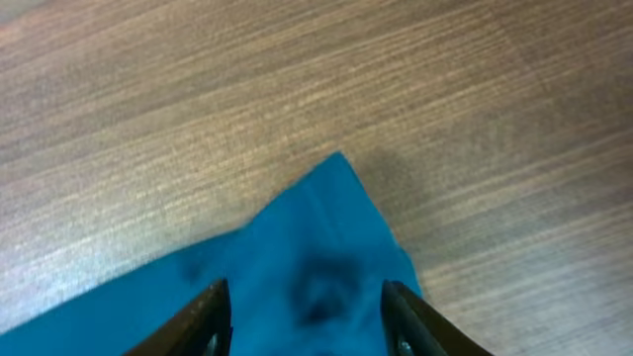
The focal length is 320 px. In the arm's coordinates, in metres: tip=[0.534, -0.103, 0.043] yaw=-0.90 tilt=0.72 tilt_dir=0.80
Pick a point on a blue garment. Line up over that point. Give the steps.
Blue garment: at (307, 261)
Where the gripper would land: (325, 287)
Error right in the picture ≈ -0.008 m
Error up in the picture ≈ 0.010 m
Picture right, in the arm's axes = (cos(yaw), sin(yaw)) = (cos(-0.90), sin(-0.90)) = (0.622, -0.783)
Picture up, in the arm's axes = (-sin(yaw), cos(yaw)) = (0.783, 0.622)
Move = error right × picture right + error up × picture up = -0.008 × (0.622, -0.783) + 0.010 × (0.783, 0.622) = (0.003, 0.012) m
Target = tip + move = (0.534, -0.103) + (0.003, 0.012) = (0.537, -0.091) m
Distance to move = √(0.003² + 0.012²) = 0.012 m
Already lined up (within 0.02 m)? 0.012 < 0.02, so yes
